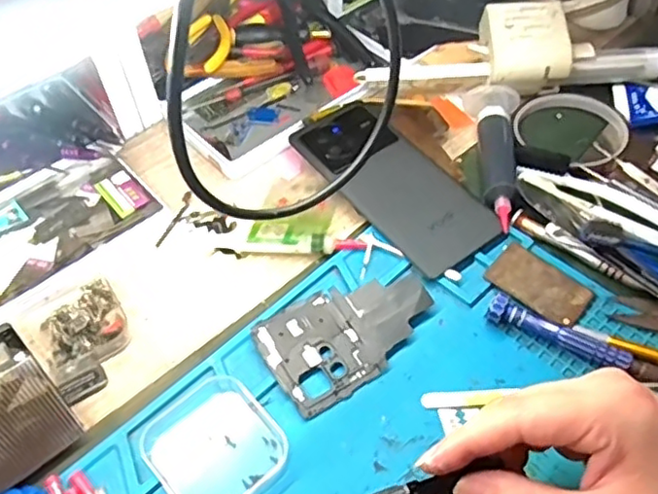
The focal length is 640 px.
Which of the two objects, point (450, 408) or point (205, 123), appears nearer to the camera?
point (450, 408)

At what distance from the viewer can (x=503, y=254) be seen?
416mm

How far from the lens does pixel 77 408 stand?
1.200 ft

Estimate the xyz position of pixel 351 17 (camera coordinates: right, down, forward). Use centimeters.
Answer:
(2.1, -21.8, 60.4)

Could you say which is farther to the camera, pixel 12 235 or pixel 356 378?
pixel 12 235

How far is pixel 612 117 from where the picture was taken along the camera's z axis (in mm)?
493

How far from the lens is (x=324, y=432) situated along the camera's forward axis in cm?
35.1

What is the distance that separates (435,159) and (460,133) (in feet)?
0.17

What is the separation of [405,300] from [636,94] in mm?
267

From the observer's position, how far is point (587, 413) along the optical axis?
250mm

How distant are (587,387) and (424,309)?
142mm

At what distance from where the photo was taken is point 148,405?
1.194ft

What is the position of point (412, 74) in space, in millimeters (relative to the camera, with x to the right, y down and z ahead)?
(70, -144, 531)

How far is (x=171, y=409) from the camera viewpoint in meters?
0.36

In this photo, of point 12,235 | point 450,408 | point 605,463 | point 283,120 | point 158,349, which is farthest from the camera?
point 283,120

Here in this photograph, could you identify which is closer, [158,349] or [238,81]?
[158,349]

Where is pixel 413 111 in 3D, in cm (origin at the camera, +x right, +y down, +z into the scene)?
(6.6, -10.5, 49.4)

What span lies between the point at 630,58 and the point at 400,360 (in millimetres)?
318

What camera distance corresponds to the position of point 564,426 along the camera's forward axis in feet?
0.83

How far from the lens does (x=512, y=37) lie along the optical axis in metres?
0.50

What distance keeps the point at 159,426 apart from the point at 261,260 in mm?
129

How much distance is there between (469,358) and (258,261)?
153 millimetres

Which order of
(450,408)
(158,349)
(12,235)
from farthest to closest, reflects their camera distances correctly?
(12,235)
(158,349)
(450,408)
